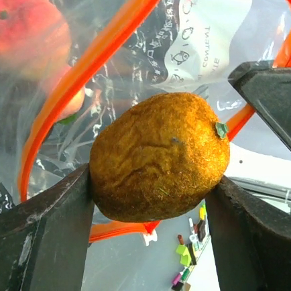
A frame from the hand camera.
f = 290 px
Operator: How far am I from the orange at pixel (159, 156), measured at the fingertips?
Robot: Around 1.7 inches.
